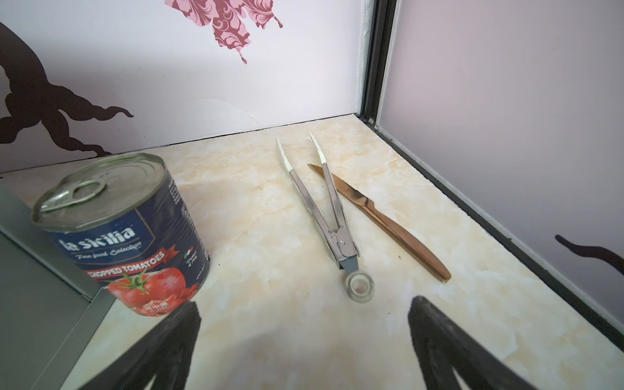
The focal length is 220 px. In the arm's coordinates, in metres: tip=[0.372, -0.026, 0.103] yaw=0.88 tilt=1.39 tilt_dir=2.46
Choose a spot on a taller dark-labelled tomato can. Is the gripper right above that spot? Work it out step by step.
Taller dark-labelled tomato can: pixel (124, 236)
Going straight down, the gripper lands at: (309, 379)
Error right in the picture ~ -0.108 m
Error up in the picture ~ 0.046 m
Picture right, in the arm's axes = (cos(yaw), sin(yaw)) = (cos(0.88), sin(0.88)) = (0.637, 0.771)
Picture up, in the arm's axes = (-sin(yaw), cos(yaw)) = (-0.771, 0.637)
Move = error right * picture right + error up * picture up = -0.108 * (0.637, 0.771) + 0.046 * (-0.771, 0.637) = (-0.104, -0.054) m
Target = tip + move = (0.372, -0.026) + (-0.104, -0.054) = (0.268, -0.080) m
Length of the move = sqrt((-0.104)**2 + (-0.054)**2) = 0.117 m
Lined up (within 0.02 m)? 0.117 >= 0.02, so no
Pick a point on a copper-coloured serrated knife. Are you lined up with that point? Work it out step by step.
Copper-coloured serrated knife: pixel (389, 223)
Going straight down, the gripper lands at: (309, 379)
Error right in the picture ~ 0.094 m
Error up in the picture ~ 0.123 m
Picture right, in the arm's axes = (cos(yaw), sin(yaw)) = (cos(0.88), sin(0.88)) = (0.637, 0.771)
Picture up, in the arm's axes = (-sin(yaw), cos(yaw)) = (-0.771, 0.637)
Move = error right * picture right + error up * picture up = 0.094 * (0.637, 0.771) + 0.123 * (-0.771, 0.637) = (-0.035, 0.151) m
Target = tip + move = (0.372, -0.026) + (-0.035, 0.151) = (0.337, 0.125) m
Length of the move = sqrt((-0.035)**2 + 0.151**2) = 0.155 m
Lined up (within 0.02 m)? 0.155 >= 0.02, so no
